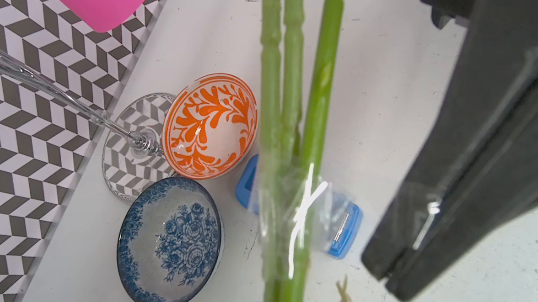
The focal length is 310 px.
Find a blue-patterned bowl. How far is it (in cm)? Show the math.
Location: (170, 243)
Endpoints: (123, 221), (215, 267)
Size in the image = √((215 − 123)² + (267 − 221)²) = 103 px
Physical size ≈ 11.0 cm
Depth = focal length × physical size / size in the image = 310 × 11.0 / 103 = 33.1 cm
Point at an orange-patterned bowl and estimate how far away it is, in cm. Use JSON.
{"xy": [210, 127], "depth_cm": 36.4}
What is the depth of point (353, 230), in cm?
28.3
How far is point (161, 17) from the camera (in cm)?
49.0
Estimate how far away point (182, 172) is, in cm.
33.0
